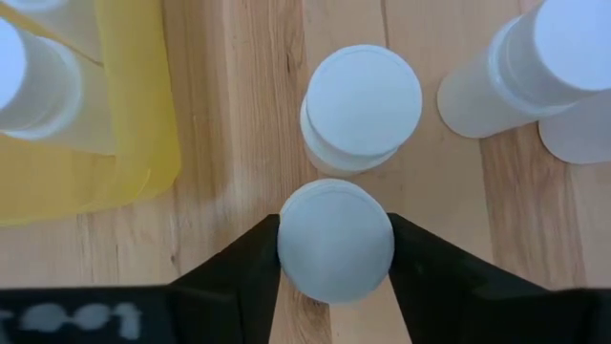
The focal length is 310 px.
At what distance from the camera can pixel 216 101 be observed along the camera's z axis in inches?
6.61

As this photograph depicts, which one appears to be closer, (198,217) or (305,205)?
(305,205)

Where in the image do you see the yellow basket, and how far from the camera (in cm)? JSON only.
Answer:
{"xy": [143, 114], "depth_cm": 12.8}

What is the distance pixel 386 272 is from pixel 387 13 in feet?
0.470

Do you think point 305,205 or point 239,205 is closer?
point 305,205

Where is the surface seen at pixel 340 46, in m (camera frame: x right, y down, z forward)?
(0.018, -0.071, 0.169)

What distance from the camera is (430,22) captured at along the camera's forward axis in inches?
6.66

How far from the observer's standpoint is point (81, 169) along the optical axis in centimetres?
16.5

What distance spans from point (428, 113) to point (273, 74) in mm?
86

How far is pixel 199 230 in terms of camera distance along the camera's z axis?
0.163 m

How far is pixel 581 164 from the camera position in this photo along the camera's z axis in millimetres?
163

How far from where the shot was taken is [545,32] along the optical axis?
0.096 metres

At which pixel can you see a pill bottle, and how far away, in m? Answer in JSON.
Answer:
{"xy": [335, 242], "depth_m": 0.092}

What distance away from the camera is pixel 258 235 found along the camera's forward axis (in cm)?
8.7

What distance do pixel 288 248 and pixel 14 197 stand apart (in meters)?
0.168

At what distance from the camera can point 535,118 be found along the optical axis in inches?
4.76

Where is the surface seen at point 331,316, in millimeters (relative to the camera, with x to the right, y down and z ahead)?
(12, 73, 160)

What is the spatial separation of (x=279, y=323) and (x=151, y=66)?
0.466ft

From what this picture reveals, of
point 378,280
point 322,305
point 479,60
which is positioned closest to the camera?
point 378,280
